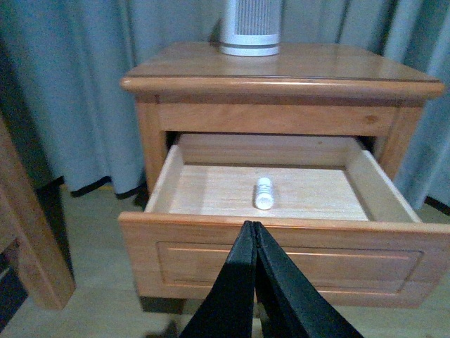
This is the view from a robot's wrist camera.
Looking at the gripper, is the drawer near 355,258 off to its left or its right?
right
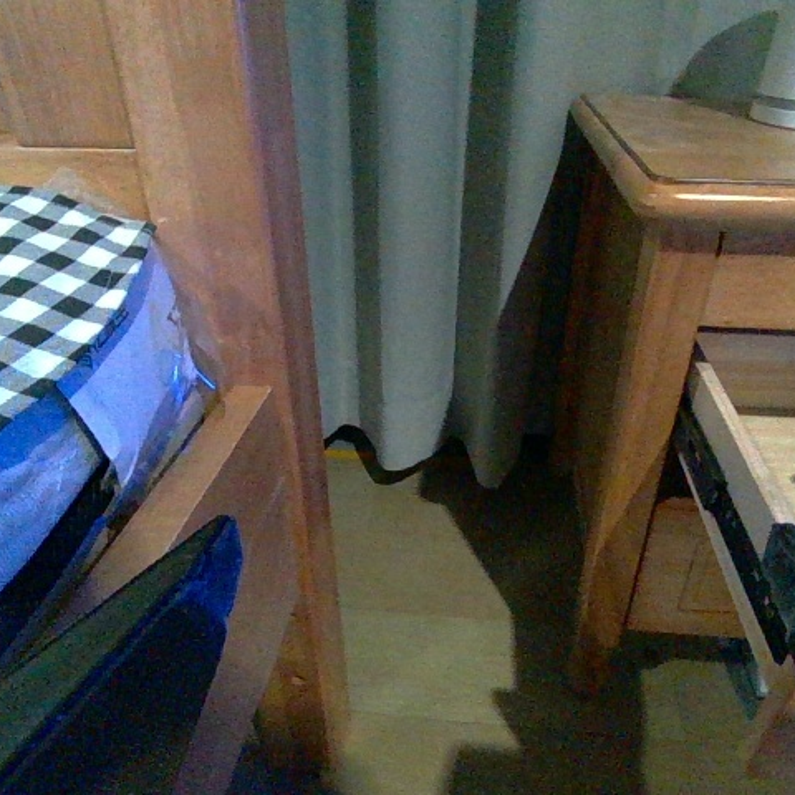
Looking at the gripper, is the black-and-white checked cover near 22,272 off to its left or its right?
left
